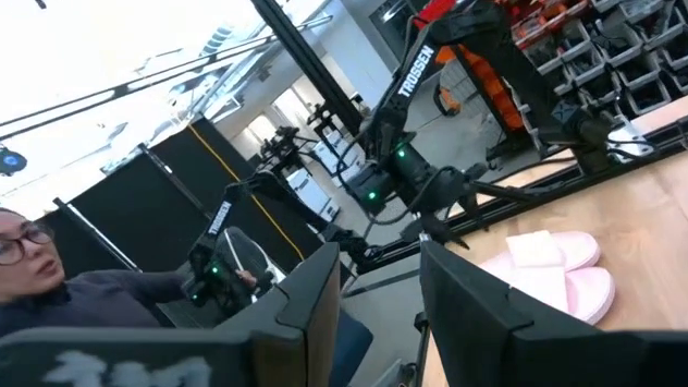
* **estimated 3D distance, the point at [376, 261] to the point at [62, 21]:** 3.508 m
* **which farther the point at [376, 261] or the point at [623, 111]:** The point at [623, 111]
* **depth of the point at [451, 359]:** 0.080 m
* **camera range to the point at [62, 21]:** 2.921 m
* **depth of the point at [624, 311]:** 0.461 m
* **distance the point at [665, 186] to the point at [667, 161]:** 0.072 m
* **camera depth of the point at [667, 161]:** 0.618 m
